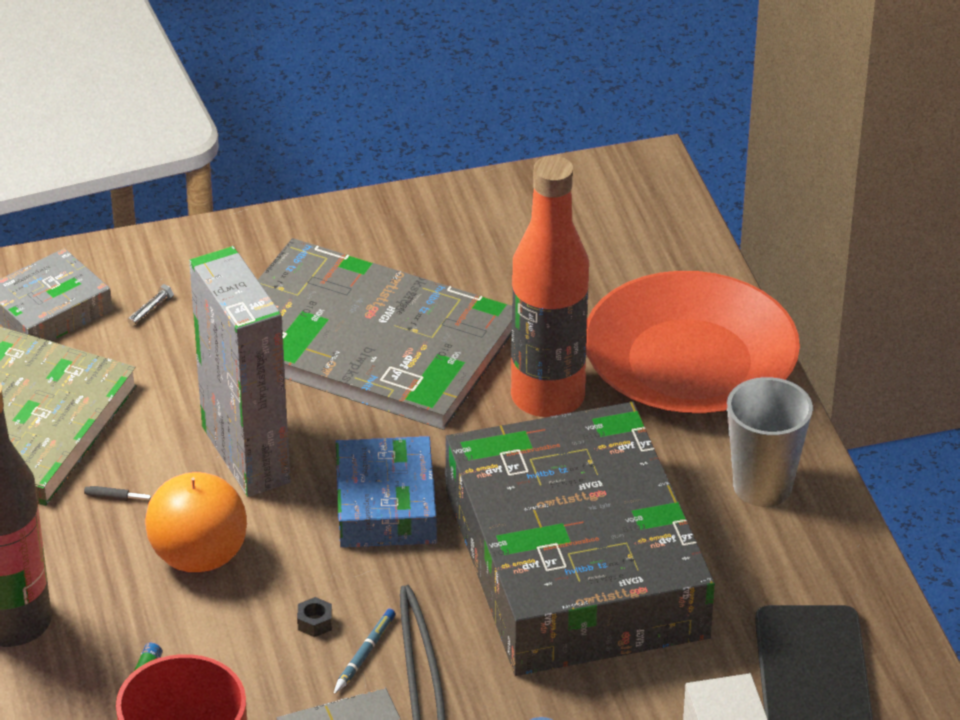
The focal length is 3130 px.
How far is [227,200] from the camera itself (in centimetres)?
413.0

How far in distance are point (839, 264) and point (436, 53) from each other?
0.970 metres

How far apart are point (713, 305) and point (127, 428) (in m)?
0.498

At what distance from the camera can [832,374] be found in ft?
12.105

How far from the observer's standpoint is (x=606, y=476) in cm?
238.1

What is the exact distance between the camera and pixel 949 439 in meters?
3.787

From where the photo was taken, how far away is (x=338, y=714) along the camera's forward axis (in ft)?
6.563

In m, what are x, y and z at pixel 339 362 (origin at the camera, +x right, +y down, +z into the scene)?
(-0.114, 0.002, 2.544)

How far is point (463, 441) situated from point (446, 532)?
73 mm

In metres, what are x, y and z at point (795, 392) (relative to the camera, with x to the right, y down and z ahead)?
(0.244, 0.025, 2.421)

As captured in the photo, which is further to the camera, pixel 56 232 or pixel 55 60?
pixel 56 232

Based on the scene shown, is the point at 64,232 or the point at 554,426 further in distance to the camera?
the point at 64,232

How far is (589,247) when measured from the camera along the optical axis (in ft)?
8.799

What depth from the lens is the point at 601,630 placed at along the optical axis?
2.299m

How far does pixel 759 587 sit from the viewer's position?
2.378 metres

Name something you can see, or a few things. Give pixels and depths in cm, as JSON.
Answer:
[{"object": "plug", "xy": [113, 493], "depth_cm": 244.1}, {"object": "book", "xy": [382, 333], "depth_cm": 257.1}]

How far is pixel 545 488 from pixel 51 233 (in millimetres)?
1829
